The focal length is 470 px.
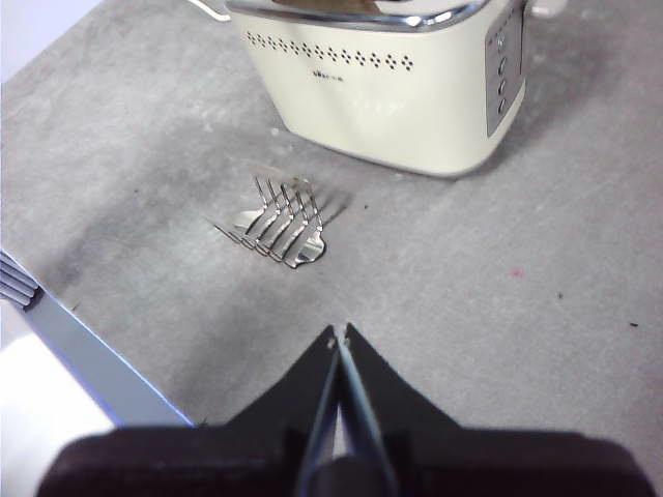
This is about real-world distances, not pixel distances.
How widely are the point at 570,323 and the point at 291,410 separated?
0.328 metres

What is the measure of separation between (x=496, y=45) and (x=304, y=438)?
35.3 cm

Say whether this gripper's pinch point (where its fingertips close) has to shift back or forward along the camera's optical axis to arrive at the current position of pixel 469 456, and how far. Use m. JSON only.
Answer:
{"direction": "back", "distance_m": 0.069}

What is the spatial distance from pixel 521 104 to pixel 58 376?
1.777 feet

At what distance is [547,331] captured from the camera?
1.168 feet

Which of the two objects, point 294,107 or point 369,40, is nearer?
point 369,40

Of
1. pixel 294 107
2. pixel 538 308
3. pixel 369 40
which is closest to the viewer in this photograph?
pixel 369 40

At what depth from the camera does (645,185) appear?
396 millimetres

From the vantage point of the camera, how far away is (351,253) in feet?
1.452

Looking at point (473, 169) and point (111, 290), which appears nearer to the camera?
point (473, 169)

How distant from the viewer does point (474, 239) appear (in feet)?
1.357

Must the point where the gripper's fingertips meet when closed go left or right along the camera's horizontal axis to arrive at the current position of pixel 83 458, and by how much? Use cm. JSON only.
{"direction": "left", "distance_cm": 3.0}

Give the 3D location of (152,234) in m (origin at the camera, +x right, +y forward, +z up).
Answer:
(-0.211, 0.528, 0.014)

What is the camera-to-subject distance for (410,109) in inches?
14.99

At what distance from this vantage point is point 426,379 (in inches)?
14.28

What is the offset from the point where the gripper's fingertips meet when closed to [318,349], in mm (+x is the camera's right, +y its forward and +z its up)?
(-6, -12, 5)

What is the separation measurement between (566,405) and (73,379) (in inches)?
17.34

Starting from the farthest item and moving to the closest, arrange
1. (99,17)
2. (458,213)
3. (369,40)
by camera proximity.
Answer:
1. (99,17)
2. (458,213)
3. (369,40)

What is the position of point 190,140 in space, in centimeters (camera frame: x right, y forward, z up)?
(-19.1, 59.9, 13.6)

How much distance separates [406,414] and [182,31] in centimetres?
80.6

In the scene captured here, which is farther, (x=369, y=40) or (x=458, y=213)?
(x=458, y=213)

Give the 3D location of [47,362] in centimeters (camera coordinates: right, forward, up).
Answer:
(-30.0, 48.0, -11.9)

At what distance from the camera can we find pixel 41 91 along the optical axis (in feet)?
2.522

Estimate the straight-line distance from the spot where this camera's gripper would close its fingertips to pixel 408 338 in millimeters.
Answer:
270

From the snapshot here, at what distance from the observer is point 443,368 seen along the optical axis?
36.3 cm

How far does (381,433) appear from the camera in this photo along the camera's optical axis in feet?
0.249

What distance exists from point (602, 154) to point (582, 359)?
0.194m
